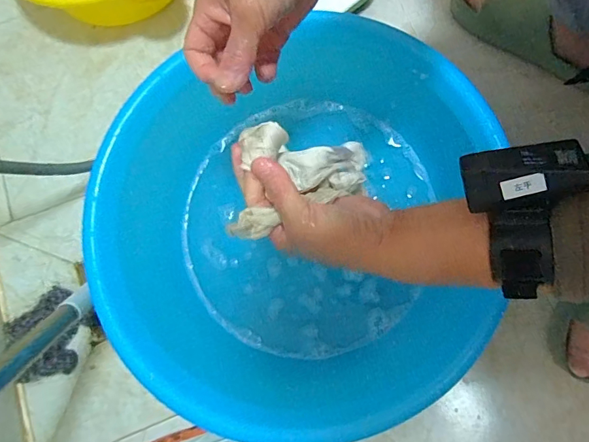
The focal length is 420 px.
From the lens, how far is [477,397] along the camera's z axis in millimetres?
498

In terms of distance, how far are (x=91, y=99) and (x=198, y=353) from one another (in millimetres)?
408

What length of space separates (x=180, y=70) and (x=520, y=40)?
42.9 cm

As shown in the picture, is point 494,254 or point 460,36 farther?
point 460,36

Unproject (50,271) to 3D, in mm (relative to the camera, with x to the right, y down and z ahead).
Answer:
(-306, 60, 584)

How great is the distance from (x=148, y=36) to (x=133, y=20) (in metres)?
0.041

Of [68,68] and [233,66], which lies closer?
[233,66]

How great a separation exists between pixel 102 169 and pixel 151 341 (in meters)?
0.175

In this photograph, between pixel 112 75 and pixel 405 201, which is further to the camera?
pixel 112 75

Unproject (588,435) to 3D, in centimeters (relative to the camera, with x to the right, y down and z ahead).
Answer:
(33.6, 24.2, 46.9)

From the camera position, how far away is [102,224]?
441 mm

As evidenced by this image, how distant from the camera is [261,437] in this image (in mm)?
380

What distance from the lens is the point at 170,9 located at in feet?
2.053

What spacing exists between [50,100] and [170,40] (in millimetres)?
190

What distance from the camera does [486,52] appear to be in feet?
1.808

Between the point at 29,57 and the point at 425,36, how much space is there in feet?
1.896

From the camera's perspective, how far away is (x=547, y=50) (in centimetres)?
49.9

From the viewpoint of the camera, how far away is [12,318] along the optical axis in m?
0.575

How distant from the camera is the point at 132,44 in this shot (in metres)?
0.623

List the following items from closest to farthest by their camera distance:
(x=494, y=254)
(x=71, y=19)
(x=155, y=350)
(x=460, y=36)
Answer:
(x=494, y=254) < (x=155, y=350) < (x=460, y=36) < (x=71, y=19)

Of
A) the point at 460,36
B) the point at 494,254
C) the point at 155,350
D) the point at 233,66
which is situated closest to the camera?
the point at 494,254

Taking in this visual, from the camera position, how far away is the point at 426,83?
422 mm

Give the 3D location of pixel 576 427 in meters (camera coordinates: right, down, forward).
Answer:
(0.324, 0.235, 0.473)
